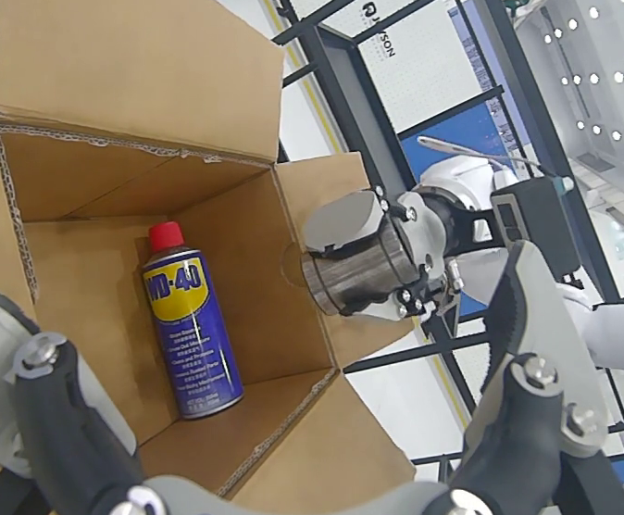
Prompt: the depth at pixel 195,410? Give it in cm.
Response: About 43.1 centimeters.

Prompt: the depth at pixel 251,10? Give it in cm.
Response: About 262.2 centimeters.

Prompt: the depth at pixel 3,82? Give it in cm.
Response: About 19.3 centimeters.

